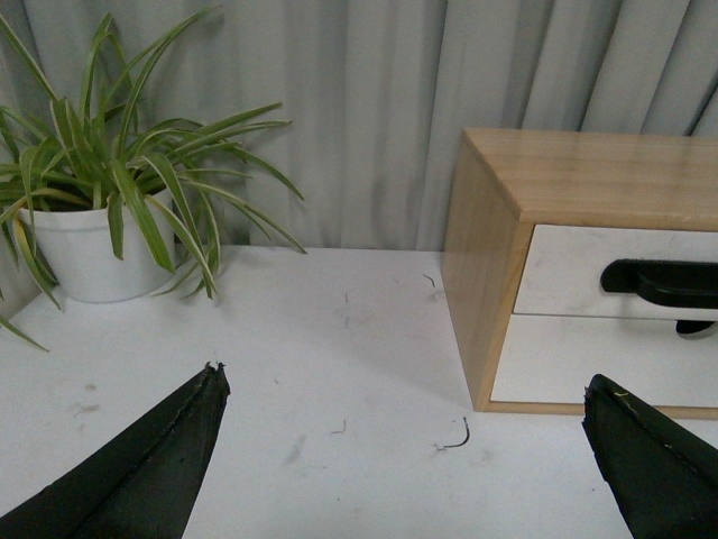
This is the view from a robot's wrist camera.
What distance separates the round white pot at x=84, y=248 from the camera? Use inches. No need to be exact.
20 in
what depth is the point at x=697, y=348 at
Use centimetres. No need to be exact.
38 cm
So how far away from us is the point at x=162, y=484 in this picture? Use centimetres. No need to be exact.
8 cm
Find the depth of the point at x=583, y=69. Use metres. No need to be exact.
0.56 m
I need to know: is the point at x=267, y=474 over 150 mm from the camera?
yes
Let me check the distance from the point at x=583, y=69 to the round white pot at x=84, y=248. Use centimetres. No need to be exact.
64 cm
